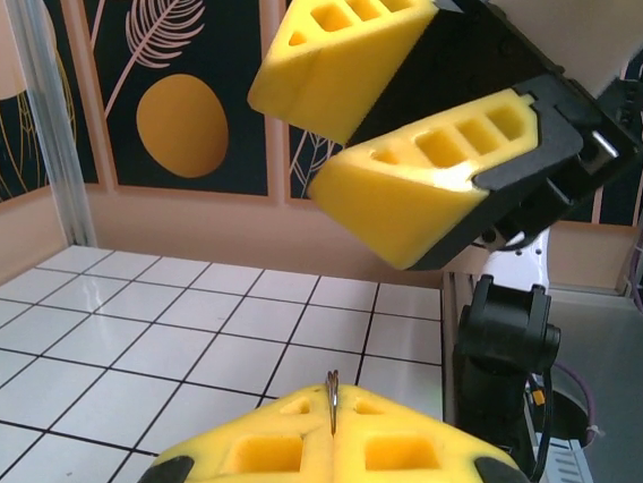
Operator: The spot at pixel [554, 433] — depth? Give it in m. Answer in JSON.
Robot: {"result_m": 0.458}
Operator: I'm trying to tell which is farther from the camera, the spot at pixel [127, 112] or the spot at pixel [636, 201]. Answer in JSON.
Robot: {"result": "spot at pixel [127, 112]"}
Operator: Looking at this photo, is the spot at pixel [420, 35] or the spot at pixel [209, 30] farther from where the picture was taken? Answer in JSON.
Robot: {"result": "spot at pixel [209, 30]"}
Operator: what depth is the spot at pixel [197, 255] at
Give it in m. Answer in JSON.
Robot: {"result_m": 0.880}
